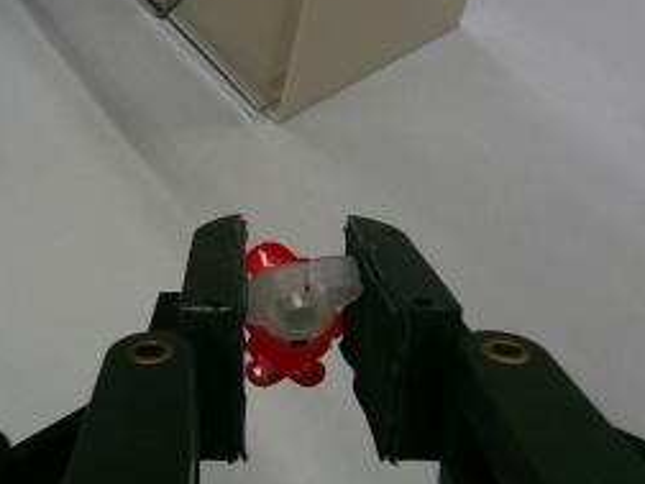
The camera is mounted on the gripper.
### Of the two, the small toy @ (290, 326) and the spot at (293, 121), which is closest to the camera?
The small toy @ (290, 326)

### Give me the range from the camera to the box @ (372, 6). Roughly is fine.
253 mm

### farther from camera: the spot at (490, 280) or the spot at (275, 390)?
The spot at (490, 280)

### Does the camera see the spot at (236, 208) at a greater distance than the spot at (600, 98)?
No

### I want to know how far the spot at (103, 160) is from the camera. Roughly is fine.
250 mm

